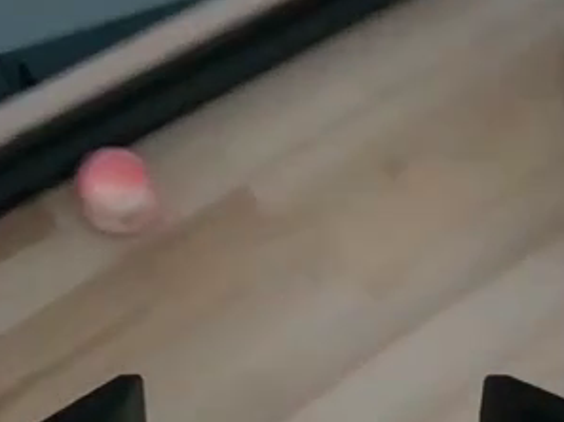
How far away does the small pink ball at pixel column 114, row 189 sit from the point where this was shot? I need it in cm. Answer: 23.2
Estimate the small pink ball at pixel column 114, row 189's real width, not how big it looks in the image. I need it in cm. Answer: 2.7
